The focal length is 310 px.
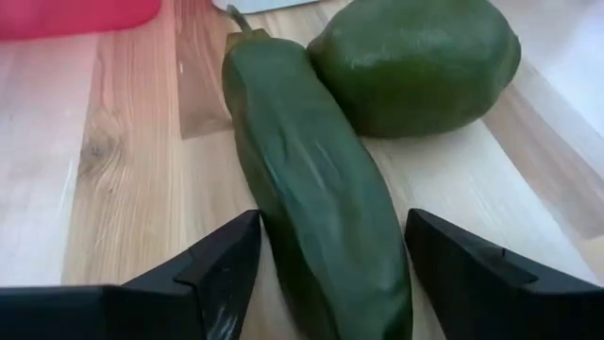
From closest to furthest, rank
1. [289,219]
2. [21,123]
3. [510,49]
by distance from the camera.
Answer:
[289,219] < [510,49] < [21,123]

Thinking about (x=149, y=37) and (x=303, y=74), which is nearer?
(x=303, y=74)

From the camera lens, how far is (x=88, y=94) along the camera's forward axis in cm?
13.9

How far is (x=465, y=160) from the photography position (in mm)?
113

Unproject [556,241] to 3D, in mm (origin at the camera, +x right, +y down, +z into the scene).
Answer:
(80, 22, 97)

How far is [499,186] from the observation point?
10.7cm

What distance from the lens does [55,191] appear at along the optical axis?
0.11 metres

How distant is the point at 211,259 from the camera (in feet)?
0.23

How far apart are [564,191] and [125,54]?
0.648ft

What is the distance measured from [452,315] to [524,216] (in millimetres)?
46

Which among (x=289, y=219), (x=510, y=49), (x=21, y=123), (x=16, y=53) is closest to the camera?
(x=289, y=219)

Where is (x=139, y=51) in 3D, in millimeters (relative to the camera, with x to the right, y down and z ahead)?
(-84, -60, 153)

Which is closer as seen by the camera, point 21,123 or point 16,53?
point 21,123

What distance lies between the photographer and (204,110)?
0.13m

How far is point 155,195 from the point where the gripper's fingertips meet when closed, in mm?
65

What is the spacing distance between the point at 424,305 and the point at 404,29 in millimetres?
86

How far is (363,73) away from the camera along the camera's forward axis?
0.337ft

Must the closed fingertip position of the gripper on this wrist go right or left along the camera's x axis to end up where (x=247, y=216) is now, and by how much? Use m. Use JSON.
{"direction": "left", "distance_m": 0.029}

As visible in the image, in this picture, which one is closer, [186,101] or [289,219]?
[289,219]

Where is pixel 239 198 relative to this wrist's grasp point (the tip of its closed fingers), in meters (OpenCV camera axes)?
(-0.034, -0.009, 0.001)

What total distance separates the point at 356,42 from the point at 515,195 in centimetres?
7.6

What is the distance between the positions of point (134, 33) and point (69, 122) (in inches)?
2.44

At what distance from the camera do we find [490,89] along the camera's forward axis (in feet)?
0.34

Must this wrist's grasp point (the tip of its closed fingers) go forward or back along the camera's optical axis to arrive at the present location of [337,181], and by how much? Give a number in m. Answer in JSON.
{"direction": "back", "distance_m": 0.024}

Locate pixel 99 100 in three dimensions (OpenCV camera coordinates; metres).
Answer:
(-0.093, -0.032, 0.136)

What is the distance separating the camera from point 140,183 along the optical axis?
0.11 metres

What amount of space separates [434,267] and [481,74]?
64 millimetres
